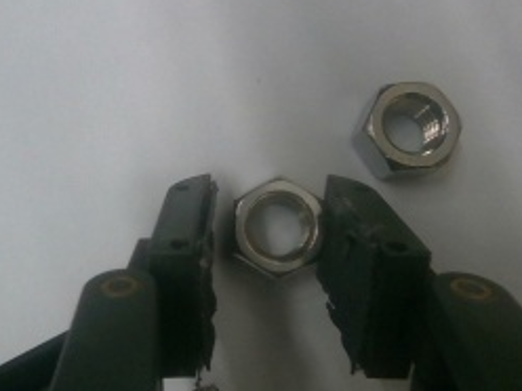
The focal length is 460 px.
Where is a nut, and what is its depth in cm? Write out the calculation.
Location: (413, 104)
Edge pixels: (379, 178), (437, 90)
Apparent span = √((437 − 379)² + (178 − 90)²) = 105 px
Real span ≈ 2.4 cm
Distance = focal length × real span / apparent span = 460 × 2.4 / 105 = 10.5 cm
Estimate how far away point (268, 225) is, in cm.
11.0
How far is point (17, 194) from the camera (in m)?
0.115
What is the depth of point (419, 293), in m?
0.072
